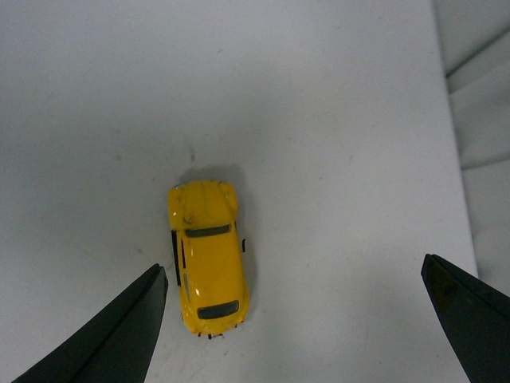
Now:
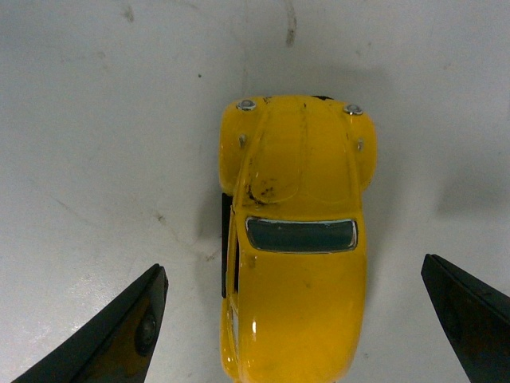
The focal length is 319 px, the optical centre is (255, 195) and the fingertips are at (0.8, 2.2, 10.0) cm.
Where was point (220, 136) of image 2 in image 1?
[167, 200]
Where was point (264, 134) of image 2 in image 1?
[187, 196]
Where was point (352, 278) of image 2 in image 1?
[232, 243]
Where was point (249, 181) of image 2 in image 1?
[183, 215]
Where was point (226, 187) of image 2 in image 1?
[173, 224]
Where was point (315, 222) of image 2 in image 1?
[213, 226]
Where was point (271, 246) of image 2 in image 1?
[196, 236]
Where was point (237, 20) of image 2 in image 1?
[168, 155]
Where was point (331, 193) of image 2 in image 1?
[215, 213]
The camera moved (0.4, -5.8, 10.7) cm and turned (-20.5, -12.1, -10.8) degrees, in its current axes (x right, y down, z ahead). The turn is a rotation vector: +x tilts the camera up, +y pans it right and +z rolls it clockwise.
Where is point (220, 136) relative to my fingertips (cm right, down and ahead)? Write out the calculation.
In image 1: (167, 200)
Lens distortion: small
With the camera's turn undone = (167, 200) rotated by (20.5, 12.1, 10.8) degrees = (245, 72)
Shift in y = 72 - 136 = -64 px
Pixels from centre = 72 - 195 = -123 px
Depth = (focal length * move down - pixels from centre * move ahead) / shift = (319 * (-5.8) - (-123) * 10.7) / (-64) = (-1850.2 - (-1316.1)) / (-64) = -534.1 / (-64) = 8.3 cm
Right of the camera = (x - centre x) * depth / focal length = (220 - 255) * 8.3 / 319 = -0.9 cm
Down from the camera = (y - centre y) * depth / focal length = (136 - 195) * 8.3 / 319 = -1.5 cm
Offset = (right, down, depth) - fingertips = (-0.9, -1.5, 8.3) - (0.8, 2.2, 10.0) = (-1.7, -3.7, -1.7) cm
Would the fingertips close on that exact spot? no
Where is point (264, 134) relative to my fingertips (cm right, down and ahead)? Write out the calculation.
In image 1: (187, 196)
Lens distortion: small
With the camera's turn undone = (187, 196) rotated by (20.5, 12.1, 10.8) degrees = (266, 71)
Shift in y = 71 - 134 = -63 px
Pixels from centre = 71 - 195 = -124 px
Depth = (focal length * move down - pixels from centre * move ahead) / shift = (319 * (-5.8) - (-124) * 10.7) / (-63) = (-1850.2 - (-1326.8)) / (-63) = -523.4 / (-63) = 8.3 cm
Right of the camera = (x - centre x) * depth / focal length = (264 - 255) * 8.3 / 319 = 0.2 cm
Down from the camera = (y - centre y) * depth / focal length = (134 - 195) * 8.3 / 319 = -1.6 cm
Offset = (right, down, depth) - fingertips = (0.2, -1.6, 8.3) - (0.8, 2.2, 10.0) = (-0.6, -3.8, -1.7) cm
Would the fingertips close on that exact spot? no
